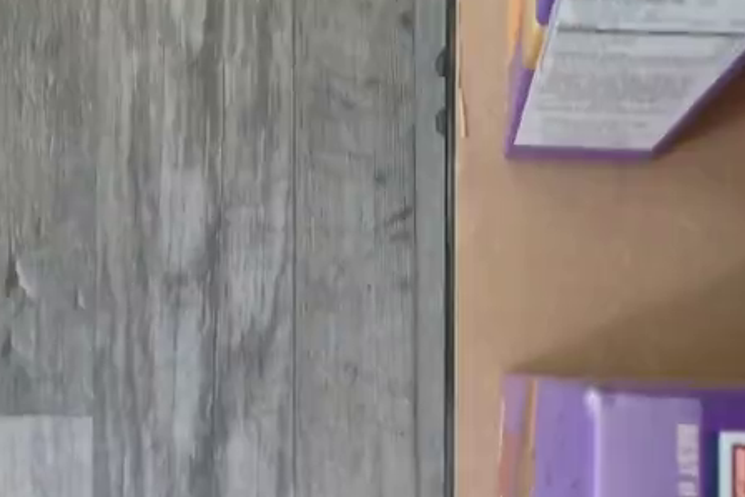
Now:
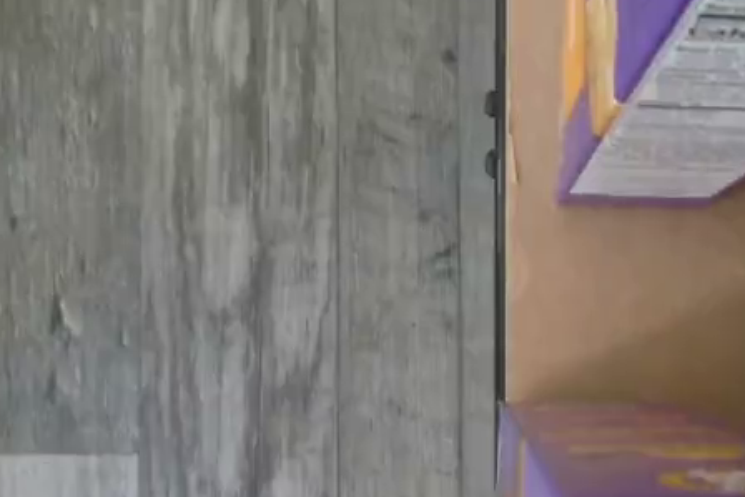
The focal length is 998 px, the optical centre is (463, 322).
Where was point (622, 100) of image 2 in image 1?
[544, 22]
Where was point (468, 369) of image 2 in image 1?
[423, 332]
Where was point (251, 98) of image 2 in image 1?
[208, 63]
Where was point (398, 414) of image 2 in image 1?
[353, 376]
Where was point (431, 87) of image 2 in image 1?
[387, 52]
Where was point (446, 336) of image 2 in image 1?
[401, 299]
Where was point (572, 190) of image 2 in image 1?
[517, 140]
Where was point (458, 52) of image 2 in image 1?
[414, 16]
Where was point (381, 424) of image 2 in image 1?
[337, 386]
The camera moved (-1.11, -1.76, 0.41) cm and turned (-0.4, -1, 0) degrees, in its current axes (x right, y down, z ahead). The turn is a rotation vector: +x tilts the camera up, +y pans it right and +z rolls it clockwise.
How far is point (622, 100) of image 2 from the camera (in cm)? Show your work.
In image 1: (544, 22)
Lens distortion: small
With the camera's turn undone = (544, 22) rotated by (0.4, 1, 0) degrees = (562, 14)
Shift in y = 14 - 100 = -86 px
Pixels from centre = 14 - 322 = -308 px
Depth = (focal length * move down - pixels from centre * move ahead) / shift = (998 * (-1.76) - (-308) * 0.41) / (-86) = (-1756.48 - (-126.28)) / (-86) = -1630.2 / (-86) = 19.0 cm
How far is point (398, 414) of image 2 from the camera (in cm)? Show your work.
In image 1: (353, 376)
Lens distortion: small
With the camera's turn undone = (353, 376) rotated by (0.4, 1, 0) degrees = (371, 369)
Shift in y = 369 - 414 = -45 px
Pixels from centre = 369 - 322 = 47 px
Depth = (focal length * move down - pixels from centre * move ahead) / shift = (998 * (-1.76) - 47 * 0.41) / (-45) = (-1756.48 - 19.27) / (-45) = -1775.75 / (-45) = 39.5 cm
